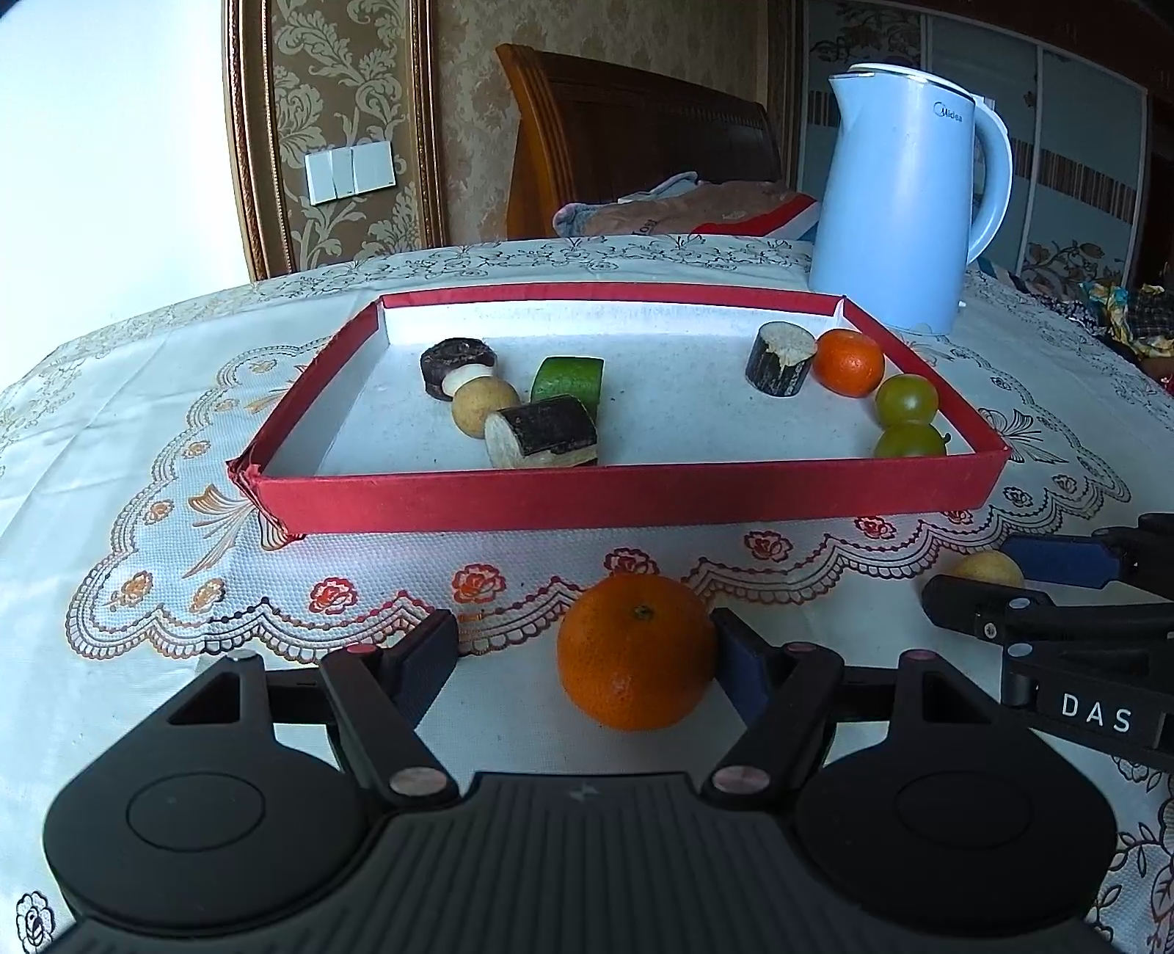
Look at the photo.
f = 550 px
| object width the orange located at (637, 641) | 4.1cm |
